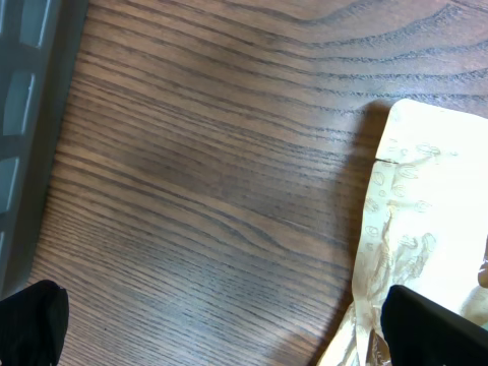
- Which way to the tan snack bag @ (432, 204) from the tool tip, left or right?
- Should be right.
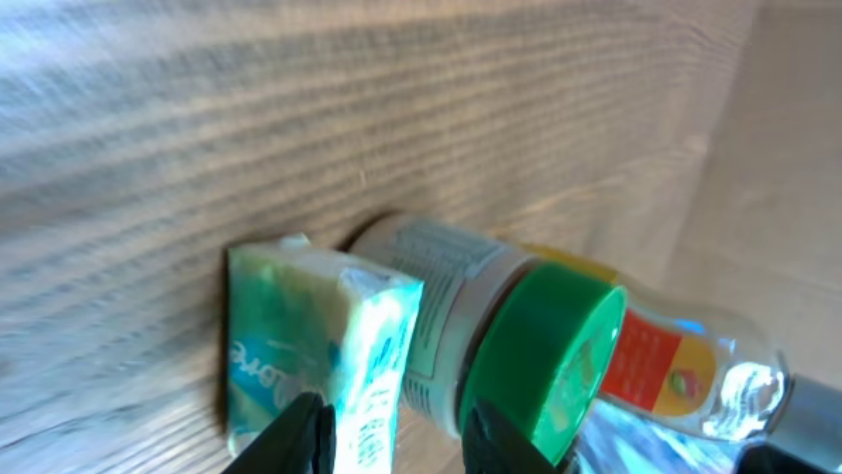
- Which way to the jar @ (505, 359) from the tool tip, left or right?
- Should be right.
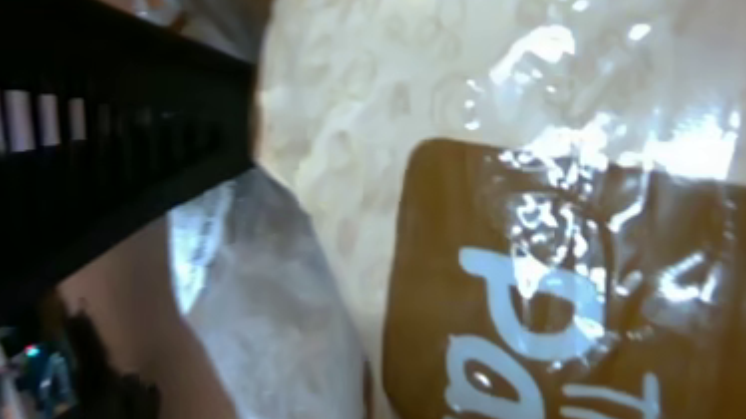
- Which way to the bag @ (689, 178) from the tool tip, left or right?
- Should be right.
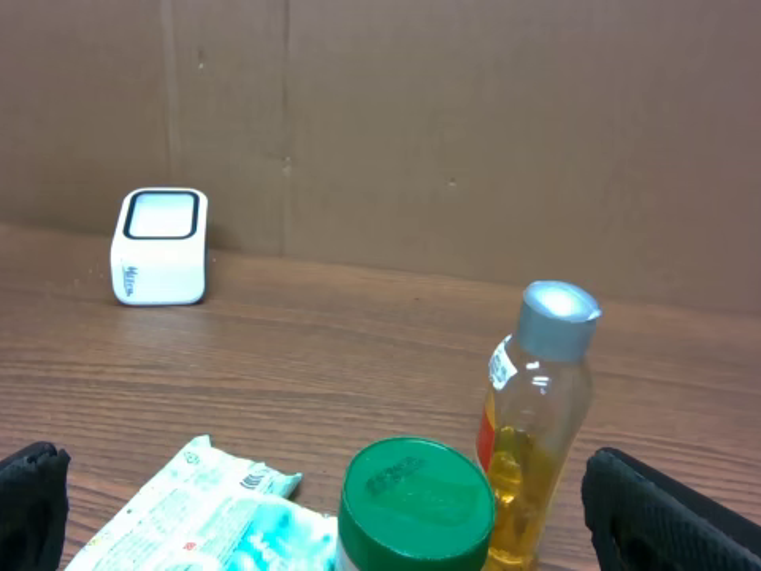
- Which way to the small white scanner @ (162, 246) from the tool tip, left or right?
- Should be left.
